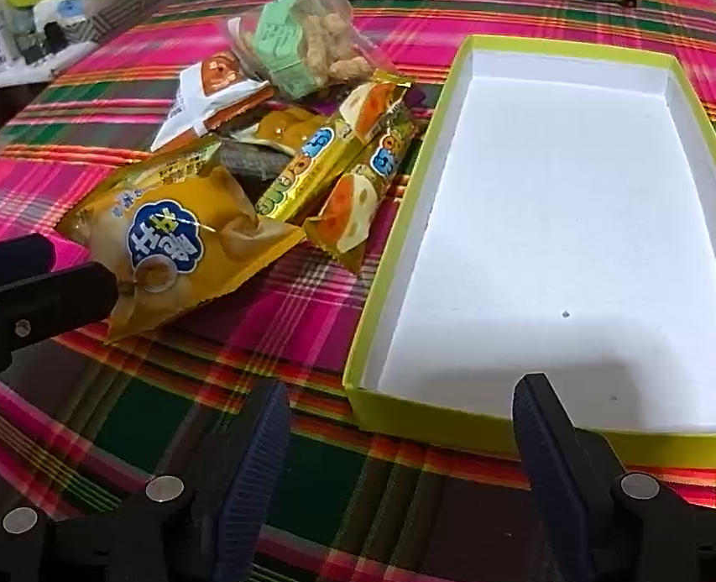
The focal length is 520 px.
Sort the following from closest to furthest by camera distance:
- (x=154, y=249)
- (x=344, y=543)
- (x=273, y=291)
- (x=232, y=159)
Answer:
(x=344, y=543), (x=154, y=249), (x=273, y=291), (x=232, y=159)

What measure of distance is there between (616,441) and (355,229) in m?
0.14

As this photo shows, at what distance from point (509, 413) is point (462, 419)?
3.4 centimetres

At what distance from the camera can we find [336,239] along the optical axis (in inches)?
9.07

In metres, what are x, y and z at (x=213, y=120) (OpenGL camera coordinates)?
(-0.091, 0.104, -0.300)

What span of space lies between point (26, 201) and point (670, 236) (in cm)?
43.1

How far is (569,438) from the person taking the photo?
0.09m

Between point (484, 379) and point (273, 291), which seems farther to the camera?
point (273, 291)

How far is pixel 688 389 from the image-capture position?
0.17 m

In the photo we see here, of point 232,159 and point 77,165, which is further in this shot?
point 77,165

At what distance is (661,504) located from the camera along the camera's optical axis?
0.07 m

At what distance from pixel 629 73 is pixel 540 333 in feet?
0.73

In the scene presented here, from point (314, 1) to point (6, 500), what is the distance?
0.30 metres

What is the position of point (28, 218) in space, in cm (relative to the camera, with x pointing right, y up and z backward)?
(-24.5, 4.8, -32.3)

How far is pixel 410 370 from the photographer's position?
0.20 metres

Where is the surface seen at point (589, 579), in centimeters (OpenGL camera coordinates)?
(3.3, -4.3, -6.2)

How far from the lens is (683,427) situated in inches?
6.22

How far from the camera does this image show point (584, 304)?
20.2cm

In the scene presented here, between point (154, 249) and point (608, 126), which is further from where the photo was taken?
point (608, 126)

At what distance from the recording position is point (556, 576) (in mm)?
139

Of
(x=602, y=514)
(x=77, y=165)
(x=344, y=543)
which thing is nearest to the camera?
(x=602, y=514)

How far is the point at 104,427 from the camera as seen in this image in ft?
0.66

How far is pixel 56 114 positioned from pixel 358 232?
401 mm
